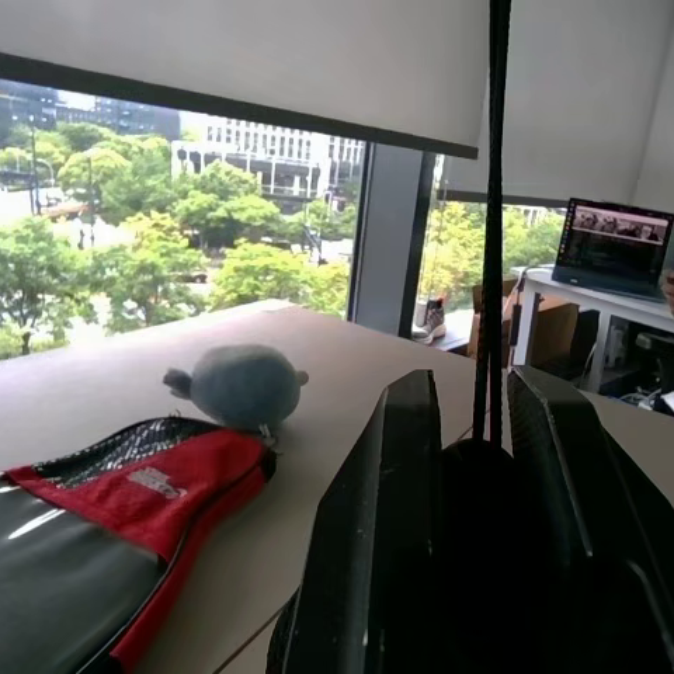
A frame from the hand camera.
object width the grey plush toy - 79 mm
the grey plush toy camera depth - 404 mm
